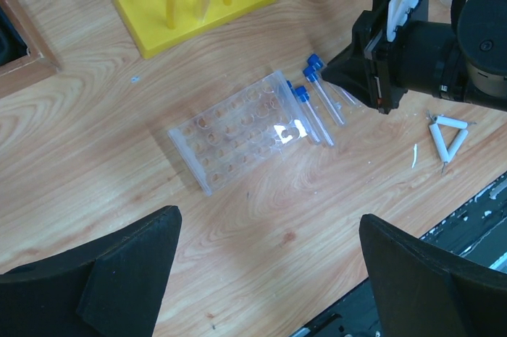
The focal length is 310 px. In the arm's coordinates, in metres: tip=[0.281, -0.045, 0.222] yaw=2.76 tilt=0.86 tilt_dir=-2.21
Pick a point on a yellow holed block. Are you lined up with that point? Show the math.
Yellow holed block: pixel (165, 22)
Where the gripper would land, going straight down: (218, 182)
Error right in the image ≈ -0.056 m
Error up in the image ≈ 0.162 m
Image right, in the arm's axes = (cos(yaw), sin(yaw)) = (cos(2.76), sin(2.76)) = (-0.928, 0.372)
Image up, in the arm's axes = (-sin(yaw), cos(yaw)) = (-0.372, -0.928)
Move = error right × image right + error up × image up = -0.056 × (-0.928, 0.372) + 0.162 × (-0.372, -0.928) = (-0.008, -0.171) m
Goal = tip + move = (0.281, -0.045) + (-0.008, -0.171) = (0.273, -0.216) m
Distance to move = √((-0.008)² + (-0.171)²) = 0.171 m
Lined up (within 0.02 m)? 0.171 ≥ 0.02, so no
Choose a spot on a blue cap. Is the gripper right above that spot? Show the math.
Blue cap: pixel (301, 90)
Where the gripper would land, going straight down: (218, 182)
Error right in the image ≈ 0.095 m
Error up in the image ≈ 0.108 m
Image right, in the arm's axes = (cos(yaw), sin(yaw)) = (cos(2.76), sin(2.76)) = (-0.928, 0.372)
Image up, in the arm's axes = (-sin(yaw), cos(yaw)) = (-0.372, -0.928)
Move = error right × image right + error up × image up = 0.095 × (-0.928, 0.372) + 0.108 × (-0.372, -0.928) = (-0.128, -0.065) m
Goal = tip + move = (0.281, -0.045) + (-0.128, -0.065) = (0.153, -0.110) m
Distance to move = √((-0.128)² + (-0.065)²) = 0.144 m
Lined up (within 0.02 m)? 0.144 ≥ 0.02, so no
